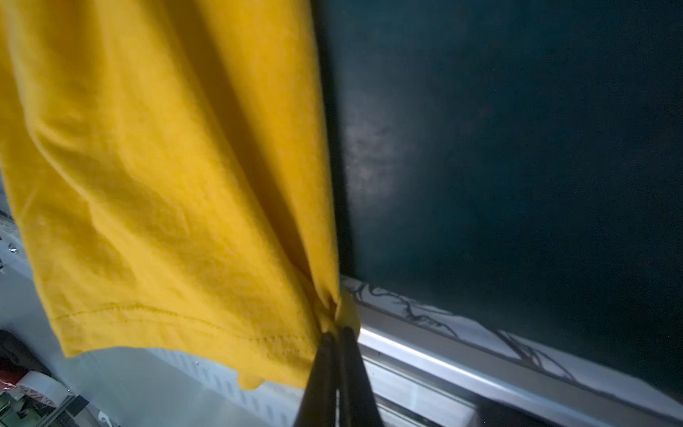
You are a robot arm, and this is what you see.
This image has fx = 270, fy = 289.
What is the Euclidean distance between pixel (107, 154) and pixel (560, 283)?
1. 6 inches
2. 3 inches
1
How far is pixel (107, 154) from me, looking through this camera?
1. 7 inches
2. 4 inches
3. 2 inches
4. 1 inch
2
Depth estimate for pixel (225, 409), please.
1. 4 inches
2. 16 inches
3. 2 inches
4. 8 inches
4
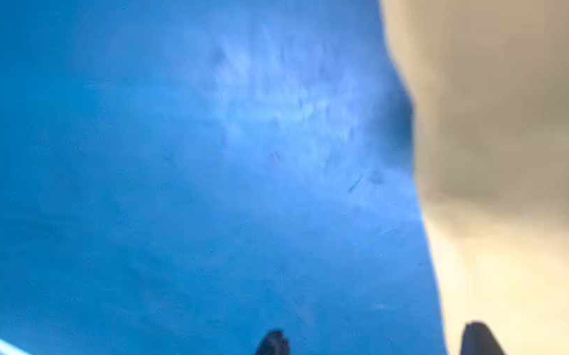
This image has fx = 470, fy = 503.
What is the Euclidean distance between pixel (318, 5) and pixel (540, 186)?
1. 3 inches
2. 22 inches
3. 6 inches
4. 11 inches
1
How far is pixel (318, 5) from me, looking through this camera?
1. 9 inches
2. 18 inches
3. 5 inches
3
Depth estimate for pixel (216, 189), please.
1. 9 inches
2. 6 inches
2
